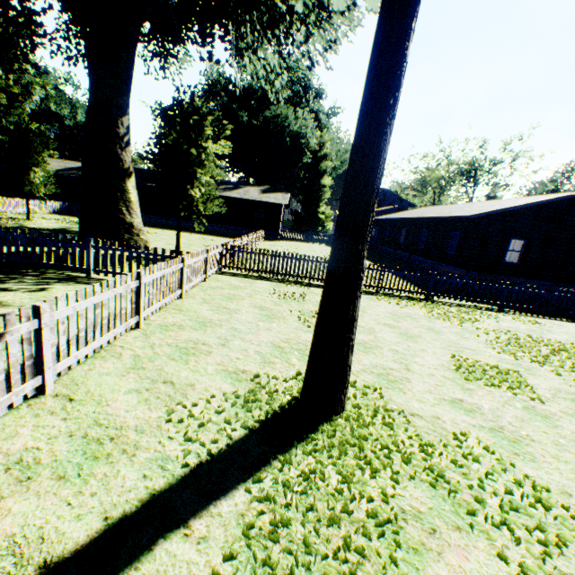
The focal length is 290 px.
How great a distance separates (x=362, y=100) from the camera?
11.3 ft

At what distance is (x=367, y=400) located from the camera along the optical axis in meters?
4.88

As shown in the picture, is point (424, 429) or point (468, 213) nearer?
point (424, 429)

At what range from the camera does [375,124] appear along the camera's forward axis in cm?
336

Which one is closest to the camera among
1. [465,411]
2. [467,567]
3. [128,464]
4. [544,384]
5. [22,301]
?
[467,567]

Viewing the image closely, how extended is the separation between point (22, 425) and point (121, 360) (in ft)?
5.53

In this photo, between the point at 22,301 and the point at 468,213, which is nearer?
the point at 22,301

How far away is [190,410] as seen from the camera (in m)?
4.00

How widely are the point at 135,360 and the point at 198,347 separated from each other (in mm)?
1186

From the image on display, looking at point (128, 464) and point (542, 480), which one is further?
point (542, 480)

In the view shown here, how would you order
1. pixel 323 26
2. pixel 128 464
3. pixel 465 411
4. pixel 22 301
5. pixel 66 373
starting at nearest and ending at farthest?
pixel 128 464, pixel 66 373, pixel 465 411, pixel 22 301, pixel 323 26

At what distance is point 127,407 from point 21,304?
16.9 feet

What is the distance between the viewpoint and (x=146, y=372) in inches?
189

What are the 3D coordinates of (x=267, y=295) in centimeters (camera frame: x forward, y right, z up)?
(1056, -74, -28)

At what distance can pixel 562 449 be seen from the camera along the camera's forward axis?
4.31 metres

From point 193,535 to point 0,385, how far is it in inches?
112

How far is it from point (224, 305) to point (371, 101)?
667 cm

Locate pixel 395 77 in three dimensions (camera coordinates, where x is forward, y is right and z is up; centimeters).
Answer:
(324, 122, 237)

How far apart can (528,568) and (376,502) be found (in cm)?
133

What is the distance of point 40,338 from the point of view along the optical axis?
12.3 feet

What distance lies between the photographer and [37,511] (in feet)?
8.30

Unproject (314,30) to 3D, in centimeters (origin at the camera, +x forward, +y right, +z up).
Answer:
(1424, 136, 1275)

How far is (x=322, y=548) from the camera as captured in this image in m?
2.55
